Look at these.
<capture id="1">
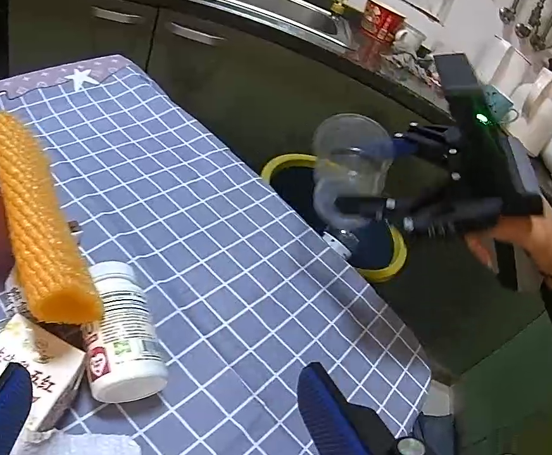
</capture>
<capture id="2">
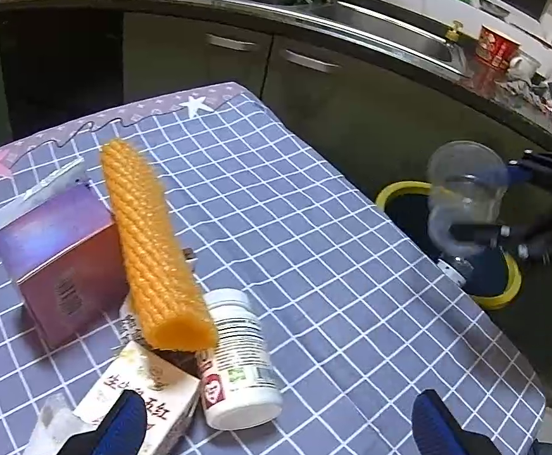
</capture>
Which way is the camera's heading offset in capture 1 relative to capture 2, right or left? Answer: right
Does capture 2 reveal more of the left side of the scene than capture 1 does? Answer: yes
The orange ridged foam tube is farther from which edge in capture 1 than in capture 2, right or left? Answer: right
